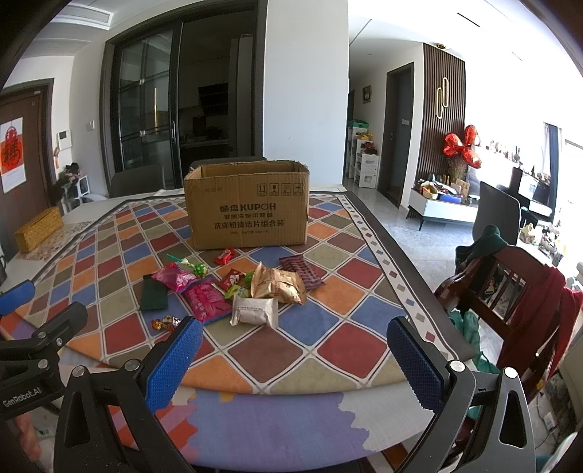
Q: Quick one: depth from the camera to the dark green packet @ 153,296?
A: roughly 29.9cm
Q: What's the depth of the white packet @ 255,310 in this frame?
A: roughly 27.1cm
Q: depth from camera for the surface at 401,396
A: roughly 18.6cm
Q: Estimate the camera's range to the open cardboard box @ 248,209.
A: roughly 39.8cm
